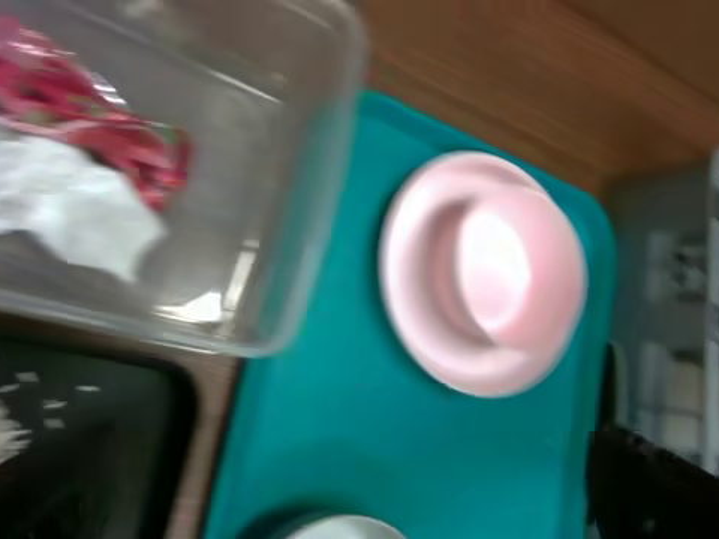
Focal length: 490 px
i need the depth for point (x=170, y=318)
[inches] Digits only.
11.5
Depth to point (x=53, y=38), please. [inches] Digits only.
10.9
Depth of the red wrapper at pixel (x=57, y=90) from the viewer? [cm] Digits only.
24.2
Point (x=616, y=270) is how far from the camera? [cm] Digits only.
44.8
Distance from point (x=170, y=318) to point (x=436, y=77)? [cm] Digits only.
28.4
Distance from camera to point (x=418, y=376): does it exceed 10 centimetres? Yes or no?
yes
